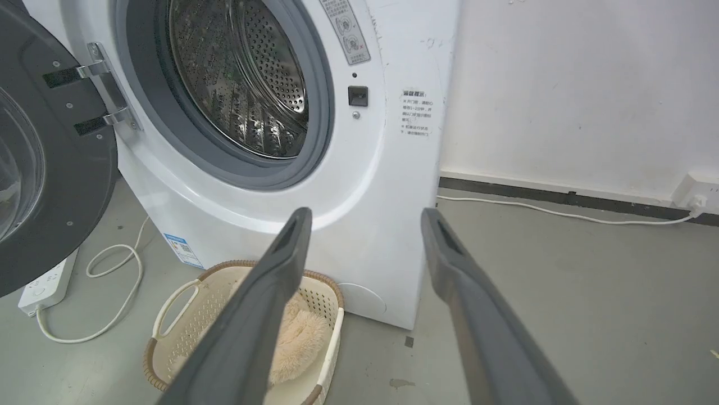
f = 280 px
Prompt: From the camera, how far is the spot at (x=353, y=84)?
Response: approximately 30.3 cm

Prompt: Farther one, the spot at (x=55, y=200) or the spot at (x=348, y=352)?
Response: the spot at (x=348, y=352)

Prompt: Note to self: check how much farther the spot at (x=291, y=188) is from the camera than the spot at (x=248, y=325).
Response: approximately 37.5 cm

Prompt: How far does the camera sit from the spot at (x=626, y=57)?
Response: approximately 58.1 cm

